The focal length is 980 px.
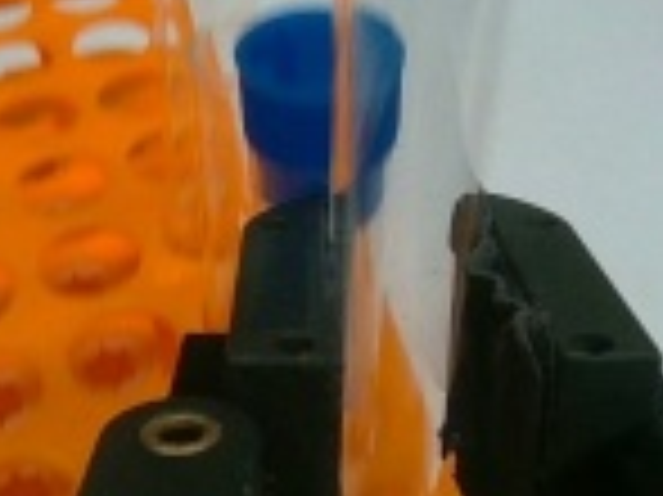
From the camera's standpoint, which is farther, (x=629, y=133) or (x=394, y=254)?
(x=629, y=133)

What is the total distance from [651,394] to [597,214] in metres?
0.19

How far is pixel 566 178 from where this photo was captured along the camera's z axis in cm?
26.7

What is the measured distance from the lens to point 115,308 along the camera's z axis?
164 mm

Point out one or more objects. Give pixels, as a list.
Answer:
- open uncapped clear tube (200,65)

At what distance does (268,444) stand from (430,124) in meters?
0.03

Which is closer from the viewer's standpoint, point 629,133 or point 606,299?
point 606,299

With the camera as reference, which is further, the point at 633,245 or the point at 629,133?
the point at 629,133

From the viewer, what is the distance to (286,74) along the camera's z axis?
0.279 ft

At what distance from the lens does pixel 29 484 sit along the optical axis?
0.461ft

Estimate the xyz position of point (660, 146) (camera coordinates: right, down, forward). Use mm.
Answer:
(93, -29, 278)

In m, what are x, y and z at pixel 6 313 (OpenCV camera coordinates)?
(-0.054, 0.011, 0.162)

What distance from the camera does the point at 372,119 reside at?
69 mm

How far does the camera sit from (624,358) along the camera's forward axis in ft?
0.24

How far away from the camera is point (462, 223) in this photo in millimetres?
77

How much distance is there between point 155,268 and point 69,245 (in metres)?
0.02

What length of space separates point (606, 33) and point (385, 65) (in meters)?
0.27

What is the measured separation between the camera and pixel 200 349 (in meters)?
0.09
